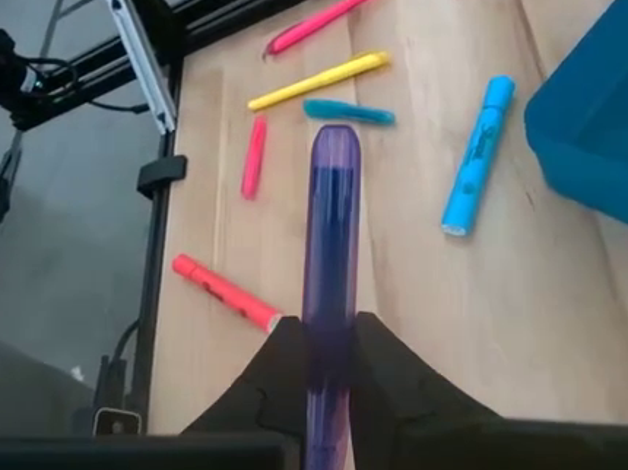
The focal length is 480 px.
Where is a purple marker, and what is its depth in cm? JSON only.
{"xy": [333, 162], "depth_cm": 9.5}
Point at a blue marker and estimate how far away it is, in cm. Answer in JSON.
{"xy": [460, 210], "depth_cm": 31.0}
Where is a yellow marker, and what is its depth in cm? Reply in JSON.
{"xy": [362, 63], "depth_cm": 41.0}
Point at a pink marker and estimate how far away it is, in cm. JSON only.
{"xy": [259, 130], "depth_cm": 44.4}
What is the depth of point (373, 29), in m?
0.43
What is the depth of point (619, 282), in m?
0.27
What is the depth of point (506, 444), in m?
0.04
